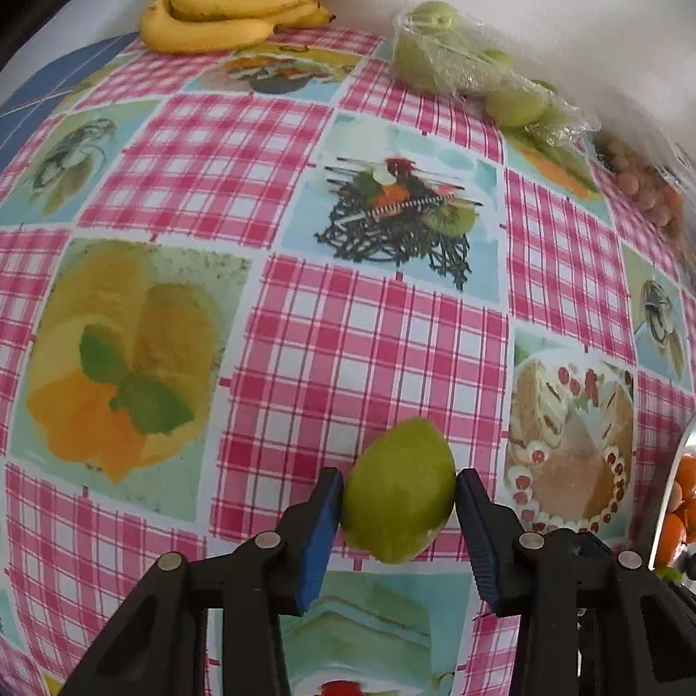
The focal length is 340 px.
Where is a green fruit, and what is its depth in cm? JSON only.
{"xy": [397, 490], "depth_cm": 10.6}
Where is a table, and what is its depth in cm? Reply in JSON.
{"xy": [369, 352], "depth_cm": 14.5}
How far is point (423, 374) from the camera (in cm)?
15.1
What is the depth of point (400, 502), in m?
0.105
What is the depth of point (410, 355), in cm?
15.1
